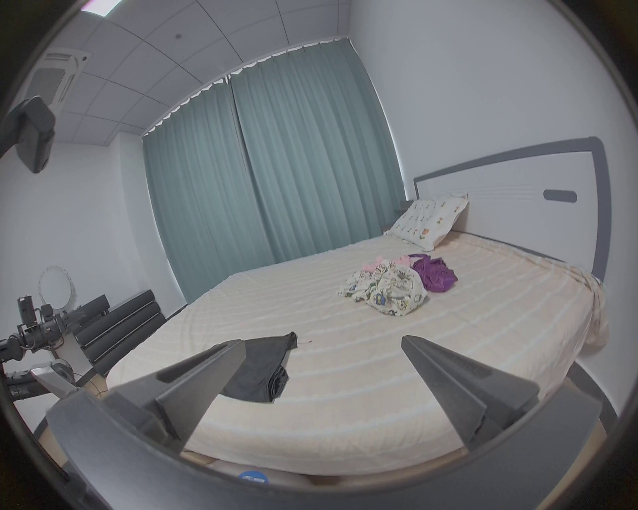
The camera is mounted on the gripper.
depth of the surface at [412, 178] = 146.0 cm
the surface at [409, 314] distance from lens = 48.3 cm
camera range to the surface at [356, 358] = 39.3 cm
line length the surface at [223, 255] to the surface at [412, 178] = 231.6 cm
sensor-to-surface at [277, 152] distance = 169.0 cm
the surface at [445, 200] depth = 92.7 cm
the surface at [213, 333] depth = 66.1 cm
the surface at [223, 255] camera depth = 201.7 cm
